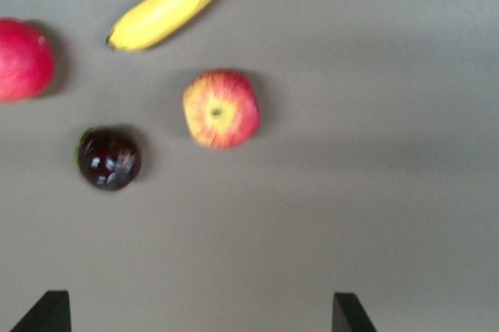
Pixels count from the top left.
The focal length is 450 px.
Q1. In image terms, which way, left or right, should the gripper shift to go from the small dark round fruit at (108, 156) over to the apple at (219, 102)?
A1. Right

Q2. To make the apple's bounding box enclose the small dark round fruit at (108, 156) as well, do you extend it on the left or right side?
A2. Left

